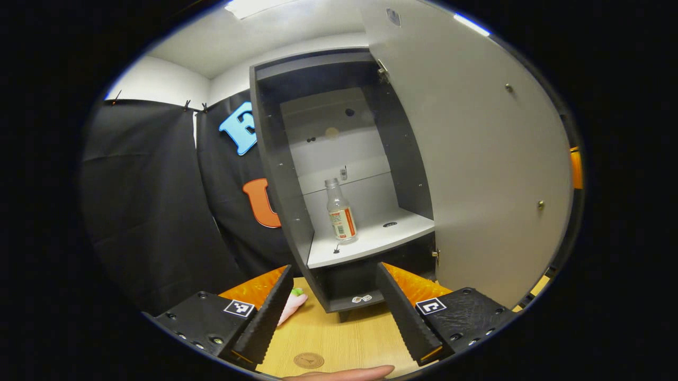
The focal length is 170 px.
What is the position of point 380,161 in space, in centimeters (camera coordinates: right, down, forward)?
(16.5, -13.8, 64.0)

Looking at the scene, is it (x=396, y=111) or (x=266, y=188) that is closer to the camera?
(x=396, y=111)

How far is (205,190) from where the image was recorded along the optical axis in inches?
31.13

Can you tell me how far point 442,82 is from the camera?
7.46 inches

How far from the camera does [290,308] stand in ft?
1.611

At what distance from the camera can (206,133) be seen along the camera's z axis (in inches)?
31.15

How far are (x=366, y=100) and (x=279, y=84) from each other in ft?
1.217

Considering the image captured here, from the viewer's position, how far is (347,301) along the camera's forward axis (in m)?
0.433

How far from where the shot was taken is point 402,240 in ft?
1.257

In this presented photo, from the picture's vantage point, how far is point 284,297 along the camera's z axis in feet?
0.338

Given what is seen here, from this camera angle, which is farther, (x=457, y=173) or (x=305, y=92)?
(x=305, y=92)

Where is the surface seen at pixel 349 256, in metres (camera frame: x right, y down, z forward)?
(0.028, 0.177, 0.374)

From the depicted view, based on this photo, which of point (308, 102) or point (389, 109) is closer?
point (389, 109)

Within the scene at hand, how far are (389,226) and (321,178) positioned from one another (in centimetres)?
32.0

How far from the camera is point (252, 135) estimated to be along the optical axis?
2.746 ft

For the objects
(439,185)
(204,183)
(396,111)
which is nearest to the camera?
(439,185)

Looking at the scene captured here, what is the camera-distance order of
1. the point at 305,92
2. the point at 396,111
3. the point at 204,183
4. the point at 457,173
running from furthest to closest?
1. the point at 204,183
2. the point at 305,92
3. the point at 396,111
4. the point at 457,173

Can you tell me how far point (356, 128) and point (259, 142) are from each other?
0.426 metres

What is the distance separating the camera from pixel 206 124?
0.790 m

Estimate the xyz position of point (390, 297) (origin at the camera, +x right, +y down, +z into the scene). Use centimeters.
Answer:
(3.9, 8.9, 9.7)

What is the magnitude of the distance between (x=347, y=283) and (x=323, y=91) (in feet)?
2.868

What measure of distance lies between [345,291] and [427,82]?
27.78 inches

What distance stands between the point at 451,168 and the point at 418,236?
0.215m
